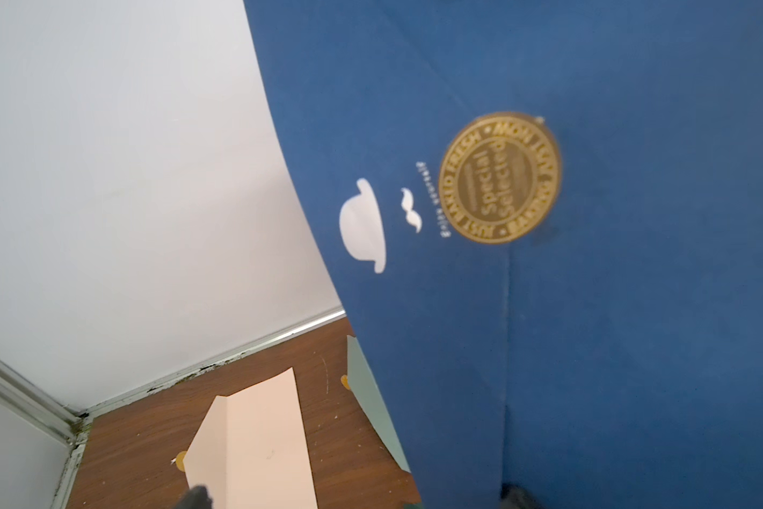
Q1. On a mirror-reversed display of this view, which side of the round gold seal near column 500, row 163 would the blue envelope near column 719, row 132 show up on, left or right?
A1. left

Q2. If the image were rotated 180 degrees, which side of the blue envelope near column 719, row 132 would the cream envelope near column 246, row 457 be on, left or right?
A2. right

Q3. Pulled directly away from the camera, would the cream envelope near column 246, row 457 lead the way ahead of the blue envelope near column 719, row 132?
A3. yes

Q4. If the items were numbered upward starting from the bottom of the picture, which of the cream envelope near column 246, row 457 or the blue envelope near column 719, row 132 gets the smaller number?
A4. the cream envelope

Q5. If the round gold seal near column 500, row 163 is tapped gently on its left side as the camera sees it, so it shifts a bit, are the cream envelope near column 246, row 457 and the round gold seal near column 500, row 163 further apart or closer together afterwards?
A5. further apart

